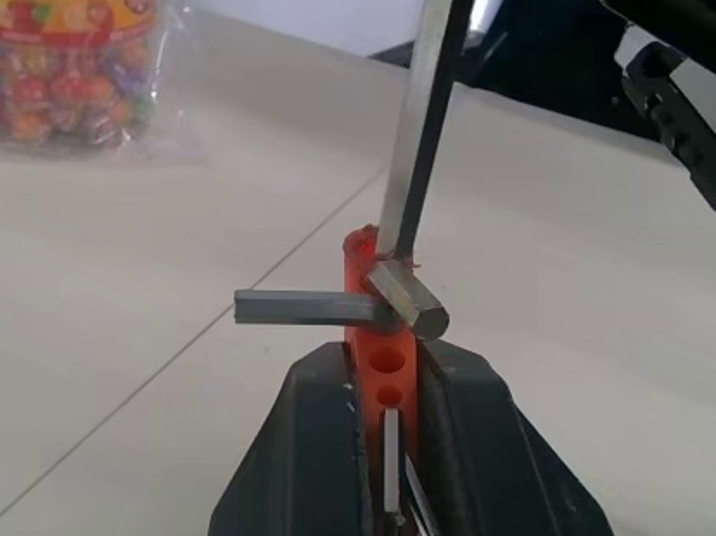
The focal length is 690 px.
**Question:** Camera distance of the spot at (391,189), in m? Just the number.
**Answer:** 0.091

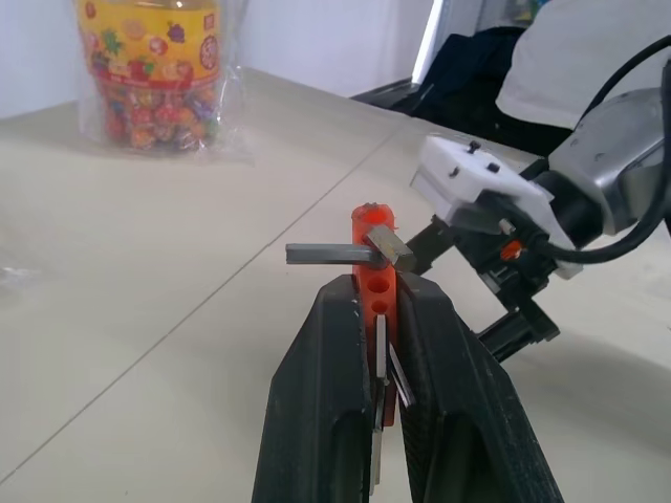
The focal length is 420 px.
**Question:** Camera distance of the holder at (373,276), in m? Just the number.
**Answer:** 0.086

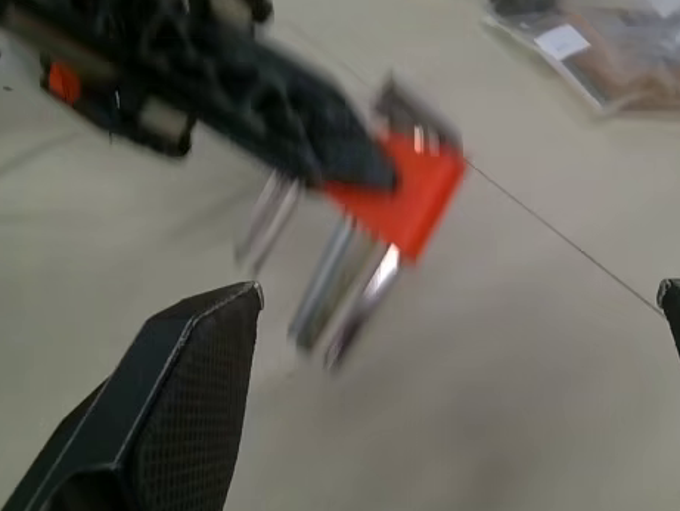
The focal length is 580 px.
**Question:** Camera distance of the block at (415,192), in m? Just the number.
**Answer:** 0.146

